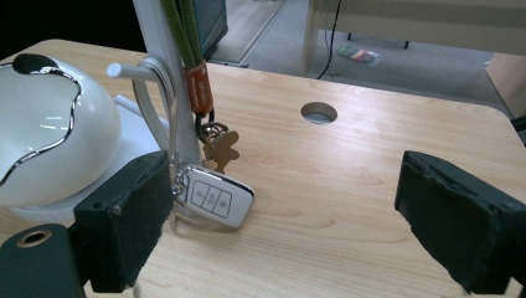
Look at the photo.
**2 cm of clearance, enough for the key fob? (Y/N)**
N.

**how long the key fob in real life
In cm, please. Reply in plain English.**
Somewhere around 6.3 cm.

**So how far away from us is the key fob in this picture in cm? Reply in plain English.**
Close to 22.7 cm.

